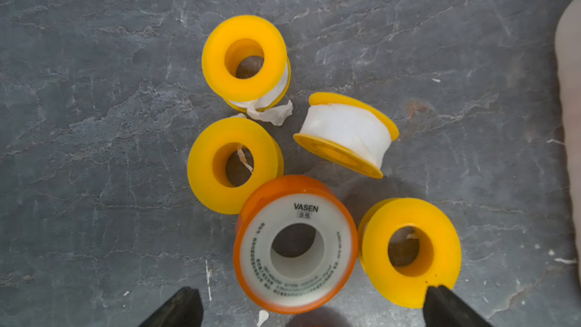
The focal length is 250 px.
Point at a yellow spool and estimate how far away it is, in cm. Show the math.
Location: (229, 134)
Opposite edges: (194, 194), (266, 132)
Span in pixels = √((266 − 194)² + (194 − 132)²) = 95 px
Actual span ≈ 5.8 cm
Depth = focal length × actual span ÷ span in pixels = 250 × 5.8 ÷ 95 = 15.3 cm
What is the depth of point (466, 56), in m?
0.187
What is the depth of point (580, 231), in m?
0.160
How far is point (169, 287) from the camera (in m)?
0.177
